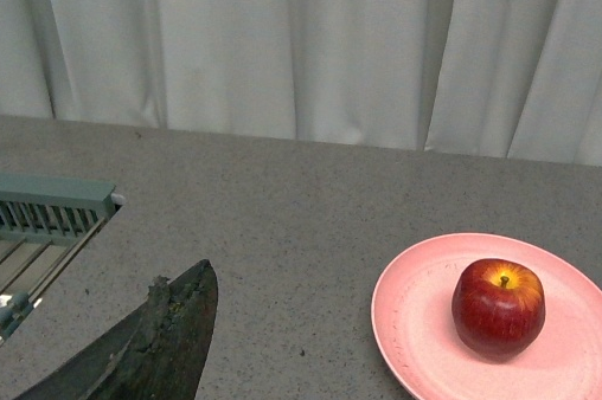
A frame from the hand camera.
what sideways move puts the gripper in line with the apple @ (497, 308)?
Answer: 9 cm to the right, roughly.
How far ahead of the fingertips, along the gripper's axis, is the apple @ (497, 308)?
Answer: 19 cm or so.
